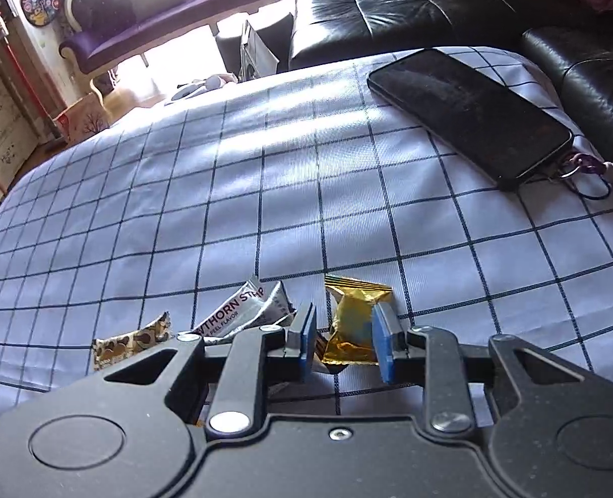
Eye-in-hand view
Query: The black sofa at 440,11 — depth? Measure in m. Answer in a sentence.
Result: The range from the camera to the black sofa at 440,11 is 0.960 m.
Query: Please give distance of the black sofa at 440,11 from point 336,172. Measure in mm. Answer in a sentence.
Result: The direct distance between the black sofa at 440,11 and point 336,172 works out to 1068 mm.
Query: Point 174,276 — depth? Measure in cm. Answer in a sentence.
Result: Along the camera's viewing axis, point 174,276 is 23.6 cm out.
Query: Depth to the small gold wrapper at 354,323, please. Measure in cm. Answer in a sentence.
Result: The camera is separated from the small gold wrapper at 354,323 by 15.6 cm.
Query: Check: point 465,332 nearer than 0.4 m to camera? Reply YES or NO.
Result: YES
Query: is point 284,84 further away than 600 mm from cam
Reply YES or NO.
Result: NO
